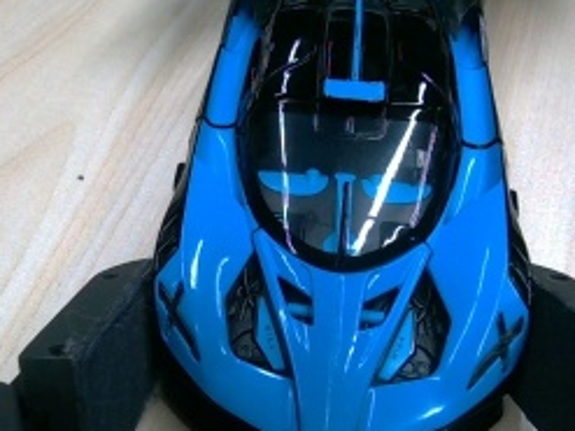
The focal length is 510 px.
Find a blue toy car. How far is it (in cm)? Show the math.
Pixel: (341, 257)
Opposite edges: (161, 229), (517, 229)
Apparent size = 517 − 161 = 356 px
True size ≈ 6.0 cm
Distance = focal length × true size ÷ apparent size = 510 × 6.0 ÷ 356 = 8.6 cm
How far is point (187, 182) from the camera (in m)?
0.089
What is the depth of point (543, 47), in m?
0.150
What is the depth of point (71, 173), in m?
0.129
